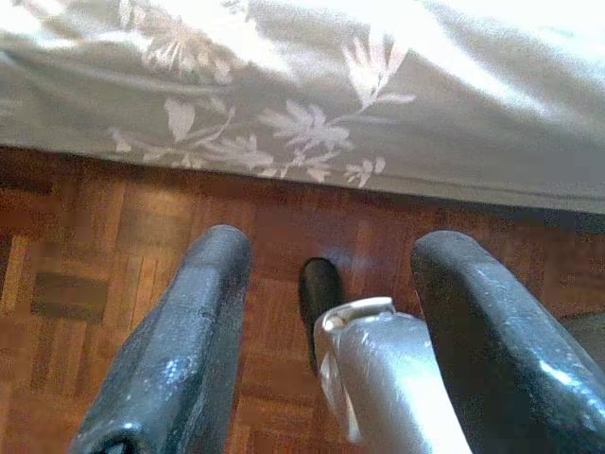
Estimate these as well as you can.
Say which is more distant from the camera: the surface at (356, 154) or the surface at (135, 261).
The surface at (135, 261).
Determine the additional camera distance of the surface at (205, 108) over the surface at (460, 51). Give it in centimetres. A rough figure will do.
About 6 cm.
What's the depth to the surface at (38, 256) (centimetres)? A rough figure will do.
About 67 cm.
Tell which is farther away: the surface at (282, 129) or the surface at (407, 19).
The surface at (282, 129).
